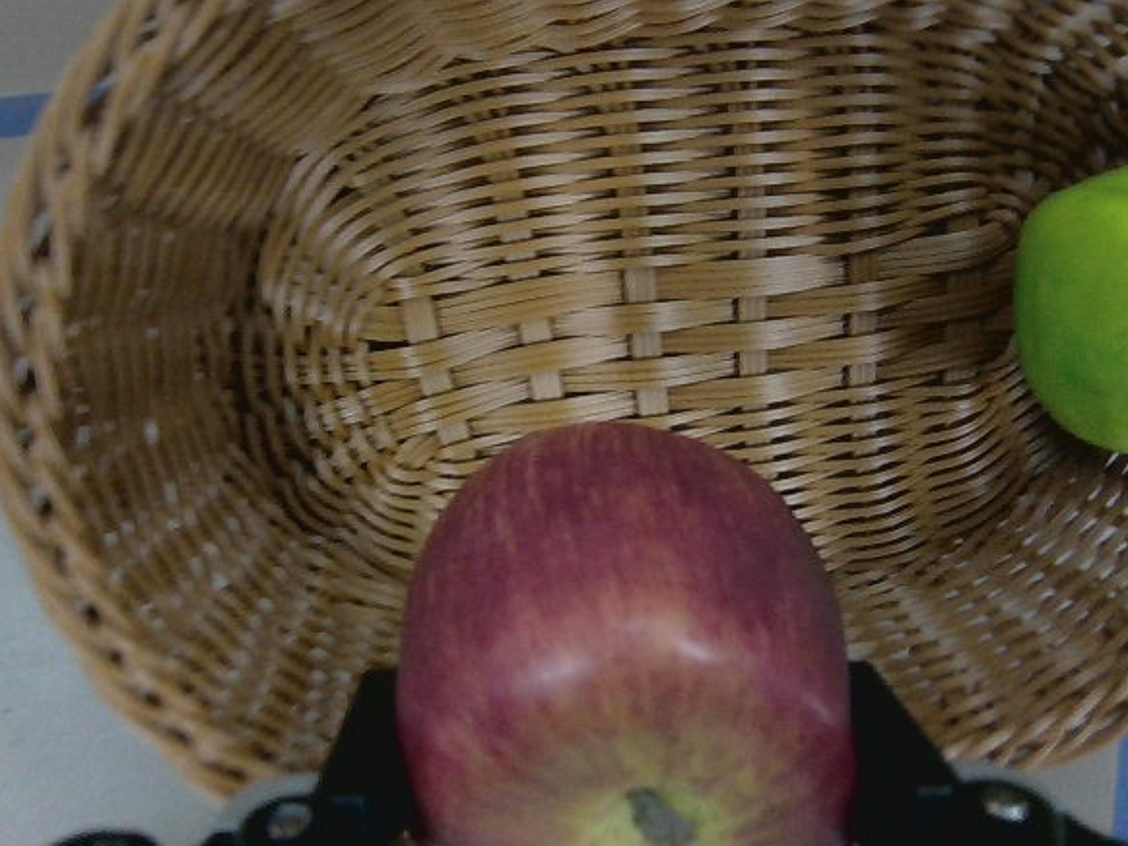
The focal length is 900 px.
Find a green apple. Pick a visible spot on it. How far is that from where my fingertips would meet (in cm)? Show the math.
Where the fingertips would meet: pixel (613, 705), depth ≈ 16.0 cm
Green apple: pixel (1090, 282), depth ≈ 21.2 cm
Forward = object depth − fingertip depth = 21.2 − 16.0 = 5.2 cm
Right of the fingertips ≈ 11.6 cm
Down from the fingertips ≈ -8.1 cm
Distance = √(forward² + right² + down²) = √(5.2² + 11.6² + (-8.1)²) = 15.1 cm
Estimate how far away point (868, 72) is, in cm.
24.3
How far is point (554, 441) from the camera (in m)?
0.150
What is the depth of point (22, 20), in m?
0.229
